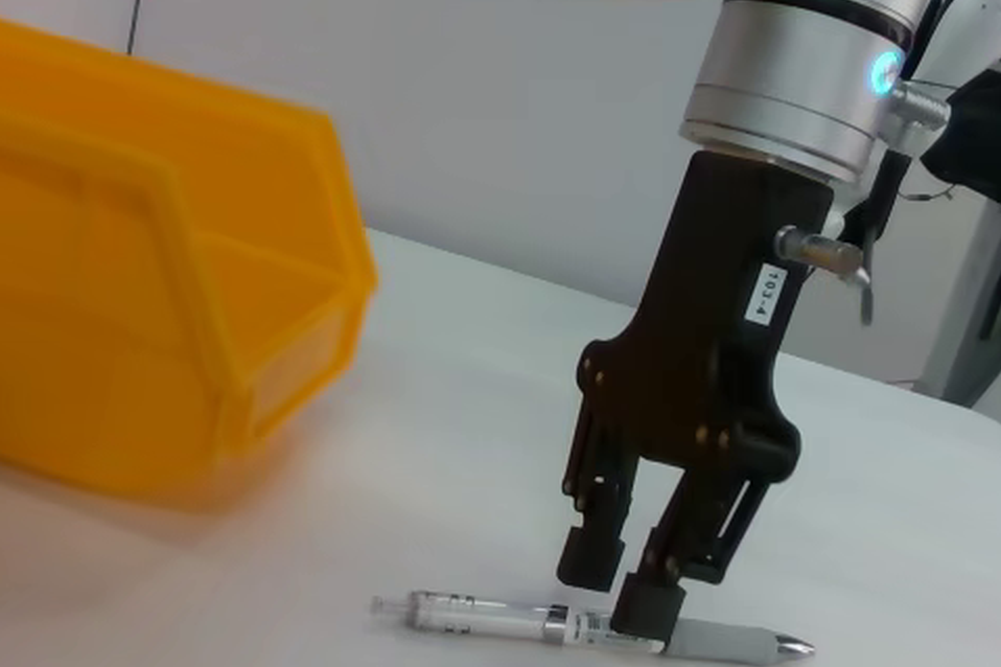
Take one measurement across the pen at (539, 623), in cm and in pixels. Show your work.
True size ≈ 14.8 cm
Edges: (370, 605), (813, 653)
Apparent size = √((813 - 370)² + (653 - 605)²) = 446 px
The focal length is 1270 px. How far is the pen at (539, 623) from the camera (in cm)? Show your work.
Depth = focal length · true size / apparent size = 1270 · 14.8 / 446 = 42.1 cm
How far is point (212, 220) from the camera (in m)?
0.51
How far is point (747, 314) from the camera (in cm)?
35.3
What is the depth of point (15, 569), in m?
0.37
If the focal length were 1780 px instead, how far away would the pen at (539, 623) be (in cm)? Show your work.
Depth = focal length · true size / apparent size = 1780 · 14.8 / 446 = 59.1 cm
